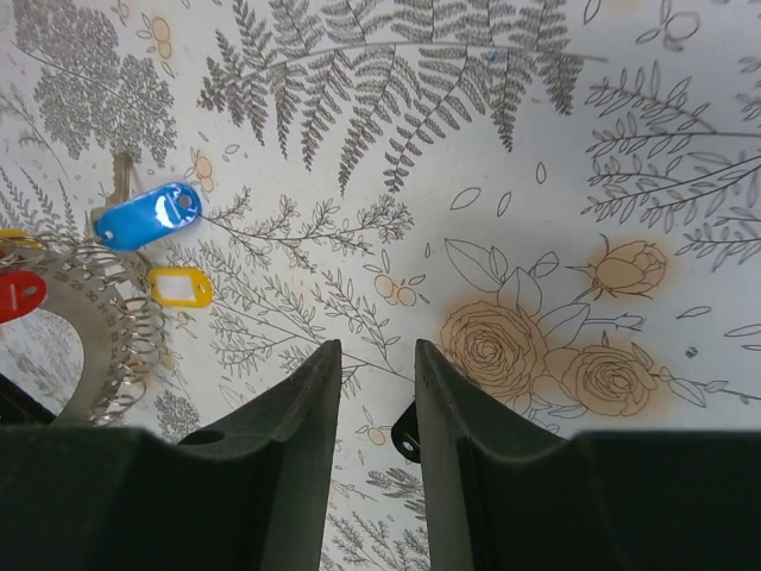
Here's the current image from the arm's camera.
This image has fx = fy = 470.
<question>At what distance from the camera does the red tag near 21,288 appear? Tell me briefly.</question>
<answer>I'd estimate 0.186 m.</answer>
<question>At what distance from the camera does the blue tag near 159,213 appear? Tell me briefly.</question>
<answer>I'd estimate 0.212 m.</answer>
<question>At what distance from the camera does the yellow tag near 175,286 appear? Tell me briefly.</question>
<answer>I'd estimate 0.258 m.</answer>
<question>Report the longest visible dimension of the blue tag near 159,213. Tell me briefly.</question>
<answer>I'd say 0.047 m.</answer>
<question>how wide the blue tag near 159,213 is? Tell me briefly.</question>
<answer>Looks like 0.020 m.</answer>
